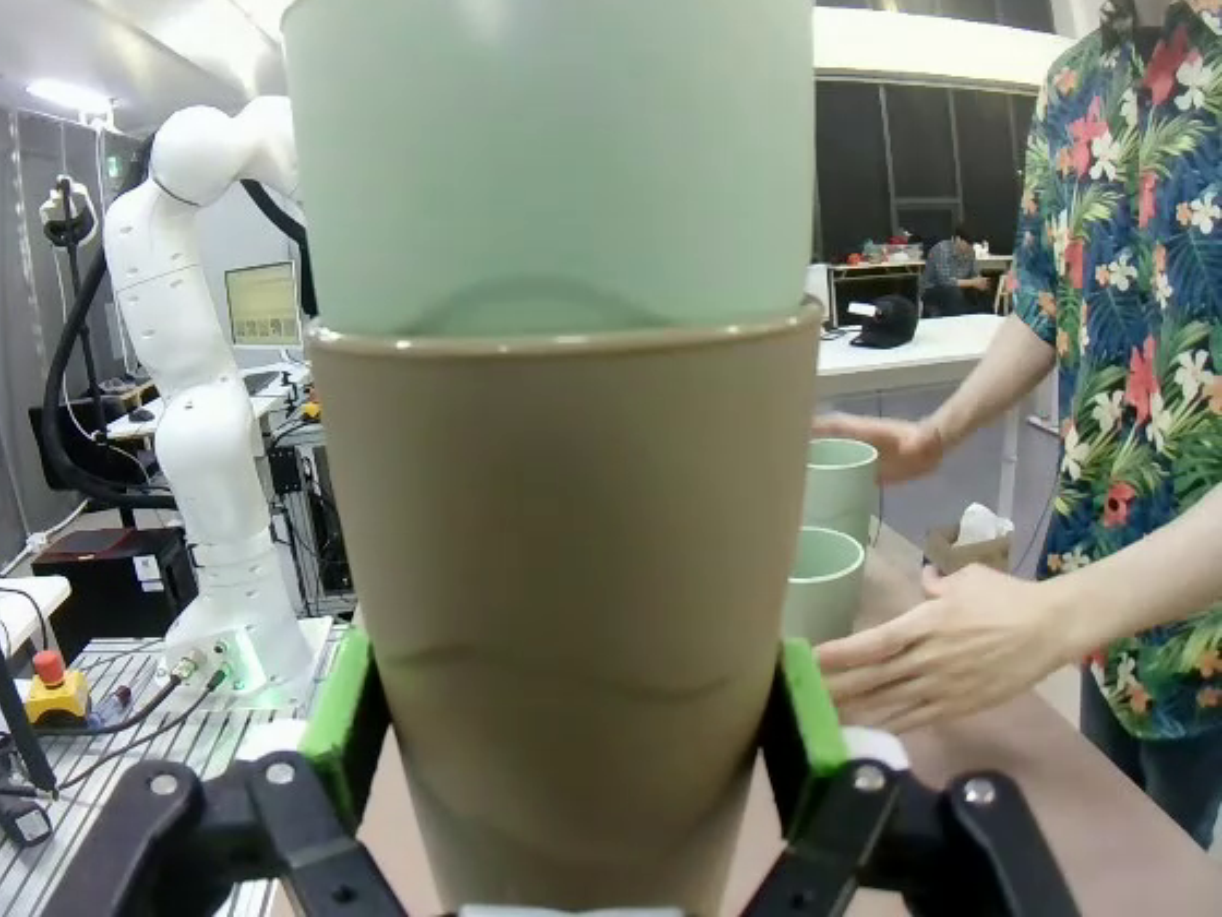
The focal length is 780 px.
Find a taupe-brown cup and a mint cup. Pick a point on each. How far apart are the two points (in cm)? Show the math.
Taupe-brown cup: at (570, 511), depth: about 9.0 cm
Mint cup: at (555, 114), depth: about 7.7 cm
Offset across the image: about 4.2 cm
Depth offset = 9.0 - 7.7 = 1.3 cm
Straight-line distance = sqrt(offset across the image^2 + depth offset^2) = sqrt(4.2^2 + 1.3^2) = 4.4 cm
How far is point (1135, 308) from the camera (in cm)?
49.7
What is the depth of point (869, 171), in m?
6.068
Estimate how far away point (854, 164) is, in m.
6.089
